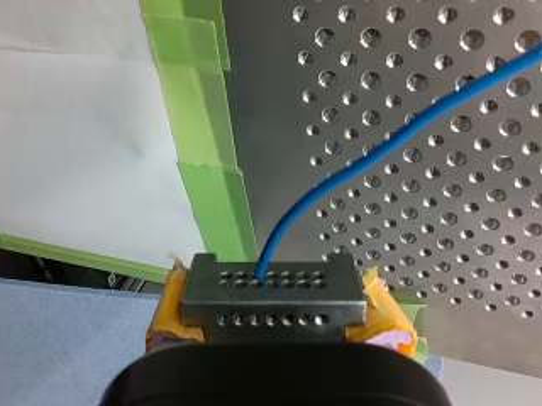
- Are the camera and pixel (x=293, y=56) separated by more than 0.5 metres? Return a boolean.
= false
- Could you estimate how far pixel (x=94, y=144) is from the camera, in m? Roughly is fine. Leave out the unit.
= 0.34
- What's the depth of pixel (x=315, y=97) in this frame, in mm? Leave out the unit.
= 251
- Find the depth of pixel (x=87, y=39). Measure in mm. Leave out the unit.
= 283
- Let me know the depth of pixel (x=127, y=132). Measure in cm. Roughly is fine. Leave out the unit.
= 32
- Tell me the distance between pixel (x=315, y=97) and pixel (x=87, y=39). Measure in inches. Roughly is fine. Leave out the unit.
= 5
